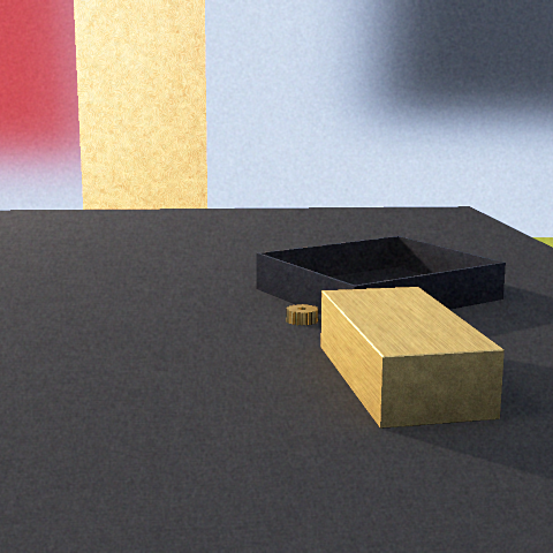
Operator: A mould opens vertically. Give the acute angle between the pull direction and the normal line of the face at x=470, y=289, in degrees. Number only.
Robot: 90
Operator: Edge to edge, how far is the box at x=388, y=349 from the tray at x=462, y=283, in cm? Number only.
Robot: 6
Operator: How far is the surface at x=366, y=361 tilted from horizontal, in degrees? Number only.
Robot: 90
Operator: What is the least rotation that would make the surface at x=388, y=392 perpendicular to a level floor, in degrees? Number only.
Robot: 0
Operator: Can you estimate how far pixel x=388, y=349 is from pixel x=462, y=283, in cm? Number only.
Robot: 33
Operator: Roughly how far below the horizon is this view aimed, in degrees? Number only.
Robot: 13
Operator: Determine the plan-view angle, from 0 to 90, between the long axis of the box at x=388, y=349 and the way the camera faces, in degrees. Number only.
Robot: 10
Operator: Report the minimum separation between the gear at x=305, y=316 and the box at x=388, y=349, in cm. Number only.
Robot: 7
